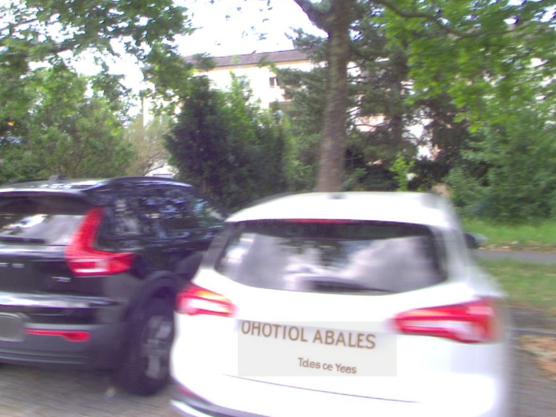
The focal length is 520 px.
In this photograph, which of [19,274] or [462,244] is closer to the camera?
[462,244]

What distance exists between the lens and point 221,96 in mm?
15733

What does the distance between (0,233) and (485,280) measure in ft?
10.00

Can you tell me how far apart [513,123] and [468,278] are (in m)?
16.4

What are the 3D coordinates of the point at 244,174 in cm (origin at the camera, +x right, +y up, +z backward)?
(-108, 101, -1624)

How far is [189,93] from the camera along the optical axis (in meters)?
16.1

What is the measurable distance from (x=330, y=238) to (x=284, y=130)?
14035 mm

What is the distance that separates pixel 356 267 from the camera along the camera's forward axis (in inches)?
102

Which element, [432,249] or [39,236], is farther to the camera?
[39,236]

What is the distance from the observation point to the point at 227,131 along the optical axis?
52.0 ft

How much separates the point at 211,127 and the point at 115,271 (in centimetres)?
1217

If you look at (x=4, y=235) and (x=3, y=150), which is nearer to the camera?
(x=4, y=235)

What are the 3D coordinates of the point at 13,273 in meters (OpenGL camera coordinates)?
(-1.80, -0.43, -3.33)

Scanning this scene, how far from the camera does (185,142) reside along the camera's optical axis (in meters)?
15.5

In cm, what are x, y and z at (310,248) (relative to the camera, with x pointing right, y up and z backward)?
(16, -21, -294)

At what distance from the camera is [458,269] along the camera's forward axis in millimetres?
2630

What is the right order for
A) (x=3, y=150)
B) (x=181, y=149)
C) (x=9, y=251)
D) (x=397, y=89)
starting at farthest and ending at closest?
(x=3, y=150) > (x=397, y=89) > (x=181, y=149) > (x=9, y=251)

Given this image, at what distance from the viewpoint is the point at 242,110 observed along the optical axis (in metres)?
18.4

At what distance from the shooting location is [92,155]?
2160 centimetres

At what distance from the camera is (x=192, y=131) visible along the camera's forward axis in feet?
49.4

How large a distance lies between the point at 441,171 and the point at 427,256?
25.8 m

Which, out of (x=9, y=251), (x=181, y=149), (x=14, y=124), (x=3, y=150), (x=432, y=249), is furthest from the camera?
(x=14, y=124)

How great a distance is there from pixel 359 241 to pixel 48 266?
1.94m
